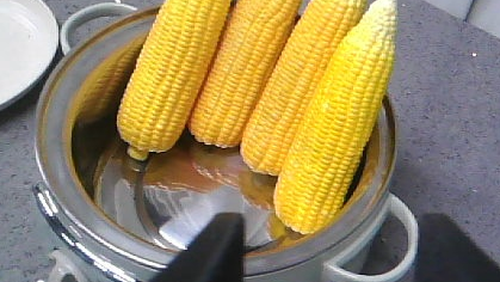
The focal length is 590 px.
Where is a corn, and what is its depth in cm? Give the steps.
Location: (322, 160)
Opposite edges: (311, 100), (372, 125)
Size in the image = √((372 - 311)² + (125 - 100)²) = 66 px
Actual size ≈ 4.5 cm
Depth = focal length · actual size / size in the image = 590 · 4.5 / 66 = 40.2 cm
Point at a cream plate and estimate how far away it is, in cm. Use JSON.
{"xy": [4, 26], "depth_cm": 57.9}
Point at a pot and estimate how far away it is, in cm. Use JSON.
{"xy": [298, 274], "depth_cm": 34.3}
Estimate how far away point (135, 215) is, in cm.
41.2
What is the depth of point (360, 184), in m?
0.39
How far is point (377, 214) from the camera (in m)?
0.38
